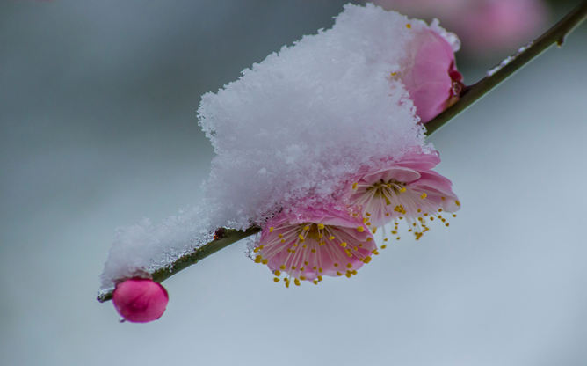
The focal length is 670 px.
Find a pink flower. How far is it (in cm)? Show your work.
Pixel: (315, 245)
Edges: (254, 249), (373, 241)
Size in pixels = sqrt((373 - 254)^2 + (249 - 241)^2) = 119 px
Actual size: about 2.3 cm
Depth = focal length * actual size / size in pixels = 670 * 2.3 / 119 = 12.9 cm
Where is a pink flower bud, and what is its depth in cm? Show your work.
Pixel: (431, 75)
Edges: (431, 29), (432, 118)
Size in pixels = sqrt((432 - 431)^2 + (118 - 29)^2) = 89 px
Actual size: about 1.6 cm
Depth = focal length * actual size / size in pixels = 670 * 1.6 / 89 = 12.0 cm
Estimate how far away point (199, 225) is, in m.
0.120
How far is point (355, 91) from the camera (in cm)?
12.3
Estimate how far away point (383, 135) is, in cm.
12.0
